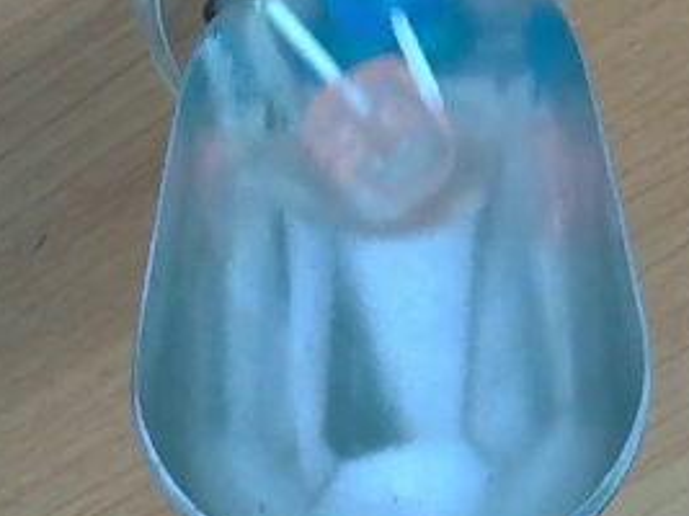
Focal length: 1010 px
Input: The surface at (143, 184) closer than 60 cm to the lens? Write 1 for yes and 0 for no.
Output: 1
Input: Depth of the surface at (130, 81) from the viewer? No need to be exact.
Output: 25 cm
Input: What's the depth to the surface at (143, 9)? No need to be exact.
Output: 25 cm
